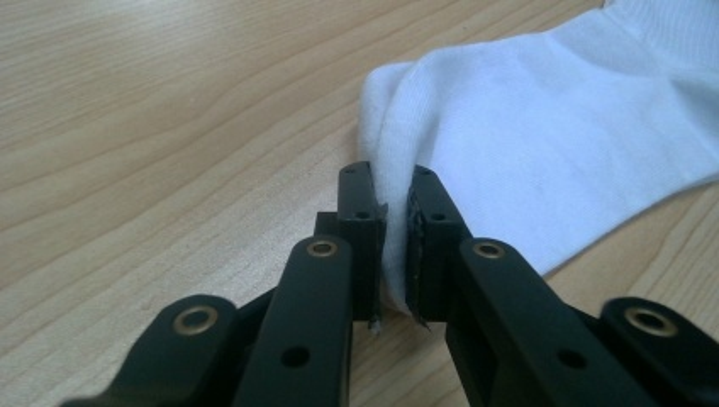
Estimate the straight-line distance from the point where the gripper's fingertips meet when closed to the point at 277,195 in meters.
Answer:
0.037

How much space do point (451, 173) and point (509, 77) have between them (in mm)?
56

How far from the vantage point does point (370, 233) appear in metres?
0.078

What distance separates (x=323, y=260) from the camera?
71 millimetres

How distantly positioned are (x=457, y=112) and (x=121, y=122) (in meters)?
0.113

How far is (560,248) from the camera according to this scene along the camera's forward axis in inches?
4.21

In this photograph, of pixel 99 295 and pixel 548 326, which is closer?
pixel 548 326

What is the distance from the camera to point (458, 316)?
77 millimetres

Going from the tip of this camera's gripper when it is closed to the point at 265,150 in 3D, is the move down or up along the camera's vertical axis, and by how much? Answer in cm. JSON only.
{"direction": "up", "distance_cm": 2.0}

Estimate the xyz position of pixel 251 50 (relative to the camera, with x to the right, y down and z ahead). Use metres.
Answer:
(-0.042, -0.060, 0.142)

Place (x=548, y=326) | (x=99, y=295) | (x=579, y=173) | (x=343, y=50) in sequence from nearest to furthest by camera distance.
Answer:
(x=548, y=326) → (x=99, y=295) → (x=579, y=173) → (x=343, y=50)

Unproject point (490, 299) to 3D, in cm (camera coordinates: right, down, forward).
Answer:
(2.2, 1.6, 6.1)

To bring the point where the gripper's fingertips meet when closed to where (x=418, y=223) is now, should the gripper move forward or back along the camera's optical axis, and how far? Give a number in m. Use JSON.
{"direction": "back", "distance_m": 0.029}

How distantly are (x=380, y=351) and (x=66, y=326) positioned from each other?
0.269 ft

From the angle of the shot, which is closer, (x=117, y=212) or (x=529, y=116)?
(x=117, y=212)

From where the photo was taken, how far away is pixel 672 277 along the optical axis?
0.417 feet

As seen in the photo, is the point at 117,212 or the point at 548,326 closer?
the point at 548,326

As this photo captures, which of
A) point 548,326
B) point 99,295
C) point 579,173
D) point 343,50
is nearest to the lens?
point 548,326

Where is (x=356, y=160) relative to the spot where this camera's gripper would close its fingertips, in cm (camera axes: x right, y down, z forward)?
(-1.1, -1.7, 1.6)

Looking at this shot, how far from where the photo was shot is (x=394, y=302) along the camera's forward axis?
0.098 m

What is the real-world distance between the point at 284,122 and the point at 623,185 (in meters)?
0.118

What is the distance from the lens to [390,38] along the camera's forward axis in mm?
157

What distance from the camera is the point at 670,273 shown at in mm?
128

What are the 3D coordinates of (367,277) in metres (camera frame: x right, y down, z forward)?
(0.002, 0.016, 0.081)

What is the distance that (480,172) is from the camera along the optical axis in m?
0.115

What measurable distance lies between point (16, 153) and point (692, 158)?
0.231m

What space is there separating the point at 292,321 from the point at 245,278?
5.3cm
